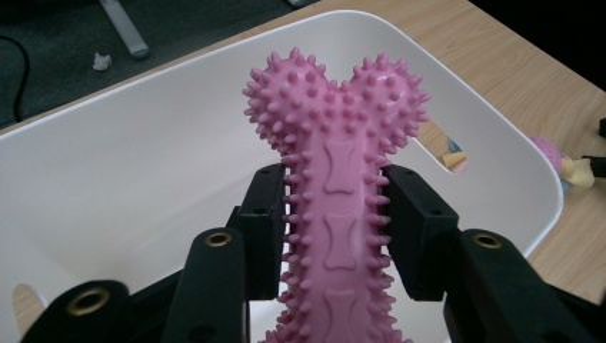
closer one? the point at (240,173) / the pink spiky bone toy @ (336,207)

pink spiky bone toy @ (336,207)

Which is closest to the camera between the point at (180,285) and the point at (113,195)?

point at (180,285)

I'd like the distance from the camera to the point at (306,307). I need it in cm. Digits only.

7.7

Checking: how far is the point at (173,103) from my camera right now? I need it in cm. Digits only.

18.4

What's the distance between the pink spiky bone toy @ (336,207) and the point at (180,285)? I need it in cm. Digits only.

4.4

